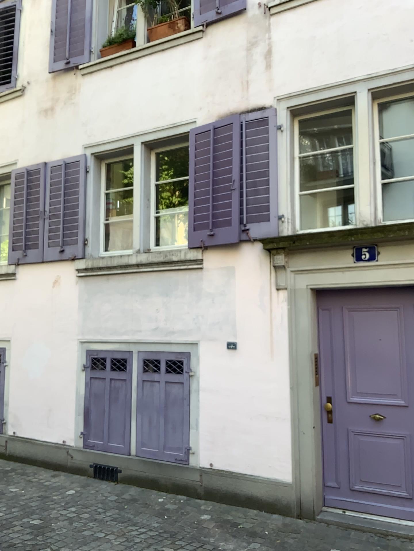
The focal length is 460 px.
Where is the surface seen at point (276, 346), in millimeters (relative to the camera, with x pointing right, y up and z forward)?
(658, -702, 4473)

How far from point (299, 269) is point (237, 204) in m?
0.94

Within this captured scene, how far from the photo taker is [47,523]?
12.9 ft

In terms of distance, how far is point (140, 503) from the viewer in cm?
456

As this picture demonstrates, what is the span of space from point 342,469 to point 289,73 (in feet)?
12.8

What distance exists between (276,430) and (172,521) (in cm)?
123

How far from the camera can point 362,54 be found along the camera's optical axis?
4.39 meters

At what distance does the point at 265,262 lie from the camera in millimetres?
4641

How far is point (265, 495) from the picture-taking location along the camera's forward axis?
4.38 metres

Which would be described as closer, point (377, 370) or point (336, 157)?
point (377, 370)

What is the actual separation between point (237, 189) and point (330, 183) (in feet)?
3.05

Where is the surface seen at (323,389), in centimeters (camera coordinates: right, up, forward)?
(110, -111, 443)

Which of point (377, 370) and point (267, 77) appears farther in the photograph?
point (267, 77)

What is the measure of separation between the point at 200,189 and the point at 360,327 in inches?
84.3

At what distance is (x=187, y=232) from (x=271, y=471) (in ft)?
8.30

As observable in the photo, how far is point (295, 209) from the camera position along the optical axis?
4648 mm

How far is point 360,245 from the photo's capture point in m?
4.26

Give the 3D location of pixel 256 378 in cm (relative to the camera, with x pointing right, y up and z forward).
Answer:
(48, -103, 456)

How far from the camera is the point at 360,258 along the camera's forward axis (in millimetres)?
4234

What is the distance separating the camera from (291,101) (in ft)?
15.4
